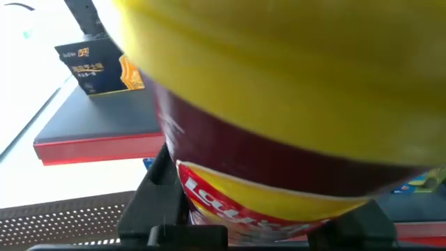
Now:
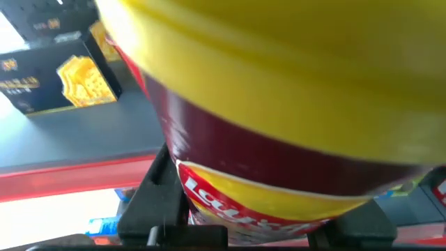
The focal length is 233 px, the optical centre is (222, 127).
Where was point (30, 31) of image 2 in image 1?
[91, 25]
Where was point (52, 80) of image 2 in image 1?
[114, 66]
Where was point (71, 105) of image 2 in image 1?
[125, 88]
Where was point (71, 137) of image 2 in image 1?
[127, 113]
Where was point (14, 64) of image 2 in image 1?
[87, 51]
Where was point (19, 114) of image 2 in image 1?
[84, 94]
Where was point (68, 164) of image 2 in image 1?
[127, 135]
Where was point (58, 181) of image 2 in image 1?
[117, 149]
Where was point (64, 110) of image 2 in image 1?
[119, 92]
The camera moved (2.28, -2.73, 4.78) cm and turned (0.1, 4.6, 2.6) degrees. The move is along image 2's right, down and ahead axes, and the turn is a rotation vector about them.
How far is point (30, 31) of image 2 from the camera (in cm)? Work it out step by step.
Same point in image 1: (91, 25)
Lens distortion: small
Without the rotation = (91, 25) rotated by (-0.1, -4.6, -2.6) degrees = (60, 27)
Disparity in x = 60 - 30 = 30 px
Pixels from centre = 60 - 222 = -162 px
Depth = (focal length × move right - pixels from centre × move ahead) / disparity = (233 × 2.28 - (-162) × 4.78) / 30 = (531.24 - (-774.36)) / 30 = 1305.6 / 30 = 43.5 cm
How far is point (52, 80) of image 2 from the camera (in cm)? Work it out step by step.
Same point in image 1: (114, 66)
Lens distortion: small
Without the rotation = (114, 66) rotated by (-0.1, -4.6, -2.6) degrees = (88, 69)
Disparity in x = 88 - 52 = 36 px
Pixels from centre = 88 - 222 = -134 px
Depth = (focal length × move right - pixels from centre × move ahead) / disparity = (233 × 2.28 - (-134) × 4.78) / 36 = (531.24 - (-640.52)) / 36 = 1171.76 / 36 = 32.5 cm
